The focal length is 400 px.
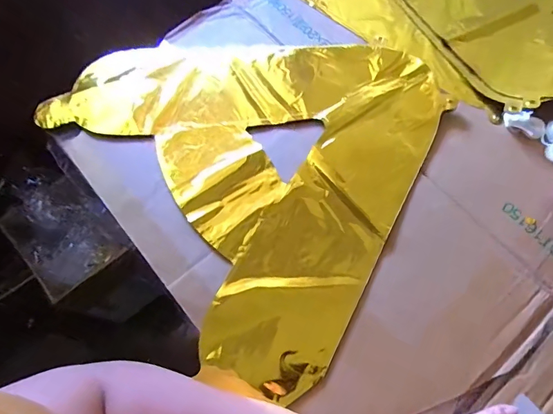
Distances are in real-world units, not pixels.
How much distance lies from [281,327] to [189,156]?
19.2 centimetres

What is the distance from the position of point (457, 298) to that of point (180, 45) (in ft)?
1.32

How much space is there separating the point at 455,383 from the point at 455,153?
0.700 feet

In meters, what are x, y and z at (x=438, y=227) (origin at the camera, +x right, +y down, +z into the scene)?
(0.149, 0.019, 0.358)

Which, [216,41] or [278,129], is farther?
[216,41]

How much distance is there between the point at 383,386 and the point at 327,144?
0.23 meters

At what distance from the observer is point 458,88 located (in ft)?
1.38

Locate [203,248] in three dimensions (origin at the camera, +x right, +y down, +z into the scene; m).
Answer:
(-0.067, 0.039, 0.376)

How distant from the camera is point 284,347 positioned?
0.35 metres

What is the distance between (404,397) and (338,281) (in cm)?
10.8

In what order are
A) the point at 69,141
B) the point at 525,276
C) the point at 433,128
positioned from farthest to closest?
1. the point at 69,141
2. the point at 433,128
3. the point at 525,276

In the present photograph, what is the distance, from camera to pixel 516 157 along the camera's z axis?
38.5 cm

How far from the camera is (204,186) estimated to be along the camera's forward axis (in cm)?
39.7

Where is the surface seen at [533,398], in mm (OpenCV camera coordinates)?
(205, 152, 302)

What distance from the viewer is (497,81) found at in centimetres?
41.9

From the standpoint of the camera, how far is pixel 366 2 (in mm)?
482

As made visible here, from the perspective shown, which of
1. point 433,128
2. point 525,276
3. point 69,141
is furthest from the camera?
point 69,141

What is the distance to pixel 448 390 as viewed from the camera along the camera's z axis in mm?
308

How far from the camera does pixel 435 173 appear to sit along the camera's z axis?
0.38m

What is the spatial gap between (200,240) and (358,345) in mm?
171

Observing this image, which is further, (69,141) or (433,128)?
(69,141)

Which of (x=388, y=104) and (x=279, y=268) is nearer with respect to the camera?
(x=279, y=268)

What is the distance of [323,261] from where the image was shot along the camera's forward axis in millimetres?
363
